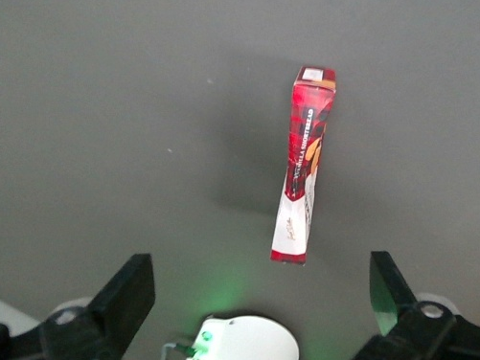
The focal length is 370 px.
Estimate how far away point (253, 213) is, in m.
0.529
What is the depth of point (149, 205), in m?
0.538
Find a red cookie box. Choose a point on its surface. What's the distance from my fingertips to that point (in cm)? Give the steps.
Where the fingertips would meet: pixel (258, 256), depth ≈ 16.3 cm
Red cookie box: pixel (305, 165), depth ≈ 38.1 cm
Ahead = object depth - fingertip depth = 38.1 - 16.3 = 21.8 cm
Right of the fingertips ≈ 3.1 cm
Down from the fingertips ≈ -2.4 cm
Total distance = √(ahead² + right² + down²) = √(21.8² + 3.1² + (-2.4)²) = 22.1 cm
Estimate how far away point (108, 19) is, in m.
0.456
